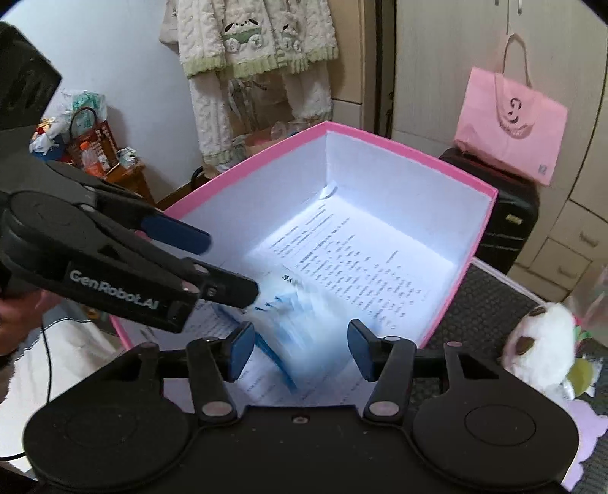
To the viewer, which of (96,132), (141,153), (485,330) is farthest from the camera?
(141,153)

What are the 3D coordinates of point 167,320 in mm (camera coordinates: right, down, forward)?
(-48, 21, 95)

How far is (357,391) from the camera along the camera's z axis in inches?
8.22

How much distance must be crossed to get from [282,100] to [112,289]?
51.27 inches

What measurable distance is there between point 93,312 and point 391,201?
2.767ft

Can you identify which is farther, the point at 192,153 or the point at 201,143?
the point at 192,153

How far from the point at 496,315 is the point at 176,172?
1549 mm

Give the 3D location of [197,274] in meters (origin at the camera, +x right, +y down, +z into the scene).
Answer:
(-0.044, 0.005, 0.117)

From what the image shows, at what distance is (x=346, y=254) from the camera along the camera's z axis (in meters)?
0.307

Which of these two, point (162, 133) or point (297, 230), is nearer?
point (297, 230)

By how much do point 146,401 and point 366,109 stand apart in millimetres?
1224

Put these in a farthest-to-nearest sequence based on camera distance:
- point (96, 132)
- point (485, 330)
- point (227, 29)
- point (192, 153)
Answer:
point (192, 153)
point (96, 132)
point (227, 29)
point (485, 330)

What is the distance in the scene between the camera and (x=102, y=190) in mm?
141

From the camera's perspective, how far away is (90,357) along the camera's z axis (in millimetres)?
523

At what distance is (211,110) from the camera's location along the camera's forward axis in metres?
0.785

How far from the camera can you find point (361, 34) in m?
0.776

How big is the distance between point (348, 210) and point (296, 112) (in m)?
0.915

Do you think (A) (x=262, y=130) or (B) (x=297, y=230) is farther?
(A) (x=262, y=130)

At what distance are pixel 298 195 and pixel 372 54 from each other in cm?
95.4

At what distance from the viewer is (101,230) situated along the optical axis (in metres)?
0.093

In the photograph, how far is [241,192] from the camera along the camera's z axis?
0.260 metres

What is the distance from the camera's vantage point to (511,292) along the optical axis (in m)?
0.258

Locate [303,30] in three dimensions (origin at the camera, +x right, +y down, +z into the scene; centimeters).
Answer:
(1.3, -80.6, 73.6)
